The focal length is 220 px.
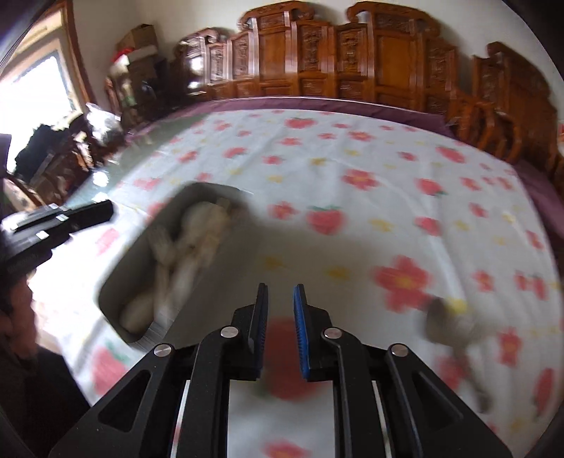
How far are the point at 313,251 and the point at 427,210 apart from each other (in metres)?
0.184

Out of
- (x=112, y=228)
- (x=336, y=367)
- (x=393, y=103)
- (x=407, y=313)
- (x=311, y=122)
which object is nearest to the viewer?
(x=336, y=367)

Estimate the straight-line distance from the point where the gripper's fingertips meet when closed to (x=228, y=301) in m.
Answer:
0.112

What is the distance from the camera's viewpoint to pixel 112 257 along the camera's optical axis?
288 millimetres

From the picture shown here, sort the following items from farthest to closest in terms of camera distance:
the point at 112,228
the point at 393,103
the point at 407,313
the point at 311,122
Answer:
1. the point at 393,103
2. the point at 311,122
3. the point at 112,228
4. the point at 407,313

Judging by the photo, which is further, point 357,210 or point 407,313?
point 357,210

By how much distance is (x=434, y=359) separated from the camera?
0.145 meters

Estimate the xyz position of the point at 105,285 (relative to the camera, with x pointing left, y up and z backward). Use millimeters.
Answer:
(208, -56, -192)

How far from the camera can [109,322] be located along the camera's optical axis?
15.7 centimetres

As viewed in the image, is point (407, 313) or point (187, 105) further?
point (187, 105)

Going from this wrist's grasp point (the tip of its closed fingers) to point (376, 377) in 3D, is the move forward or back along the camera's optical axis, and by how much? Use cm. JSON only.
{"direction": "back", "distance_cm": 6.8}

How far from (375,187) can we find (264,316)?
0.933 ft

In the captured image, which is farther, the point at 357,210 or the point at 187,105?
the point at 187,105

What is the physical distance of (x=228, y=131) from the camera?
0.528m

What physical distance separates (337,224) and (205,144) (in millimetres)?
408

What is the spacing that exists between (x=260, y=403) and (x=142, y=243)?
0.747 ft

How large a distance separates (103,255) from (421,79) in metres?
1.399

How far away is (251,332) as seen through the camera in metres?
0.081

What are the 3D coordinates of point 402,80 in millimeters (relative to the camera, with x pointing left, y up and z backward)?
(-626, 813, -769)

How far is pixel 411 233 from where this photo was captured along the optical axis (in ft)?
0.795

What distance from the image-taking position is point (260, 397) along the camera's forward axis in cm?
15.3

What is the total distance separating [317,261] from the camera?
0.779 feet

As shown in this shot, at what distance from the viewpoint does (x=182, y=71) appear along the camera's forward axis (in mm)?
1277

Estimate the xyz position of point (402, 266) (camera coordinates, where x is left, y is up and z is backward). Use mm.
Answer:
(-137, -32, -217)

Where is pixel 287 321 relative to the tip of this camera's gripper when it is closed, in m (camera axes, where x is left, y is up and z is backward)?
(-0.006, -0.044, -0.070)

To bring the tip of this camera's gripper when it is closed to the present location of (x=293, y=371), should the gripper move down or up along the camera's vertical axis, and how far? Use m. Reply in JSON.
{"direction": "down", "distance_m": 0.082}

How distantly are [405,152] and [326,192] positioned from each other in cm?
22.7
